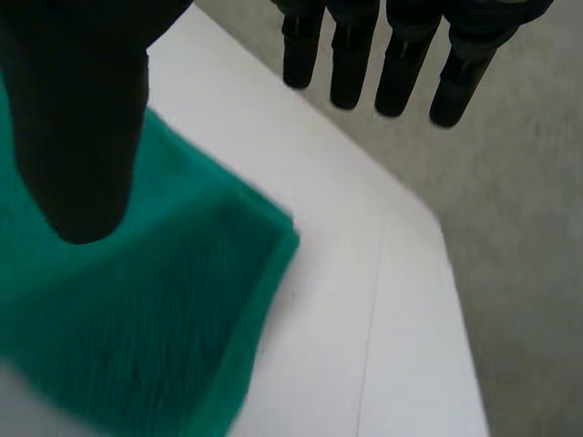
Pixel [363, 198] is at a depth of 47.3cm.
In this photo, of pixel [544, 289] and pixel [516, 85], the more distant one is pixel [544, 289].
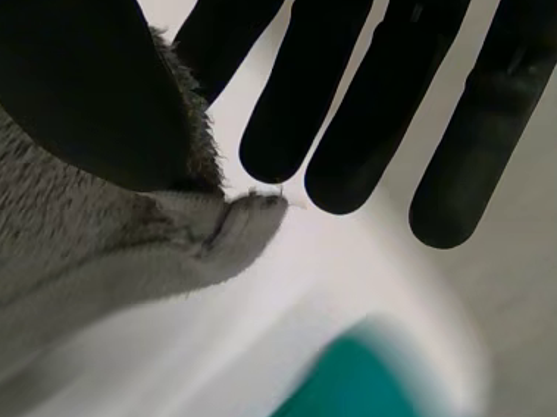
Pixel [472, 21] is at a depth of 54.2cm.
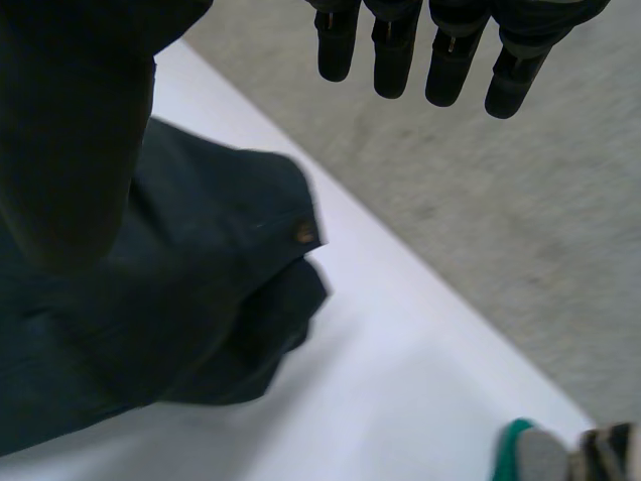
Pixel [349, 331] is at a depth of 44.5cm.
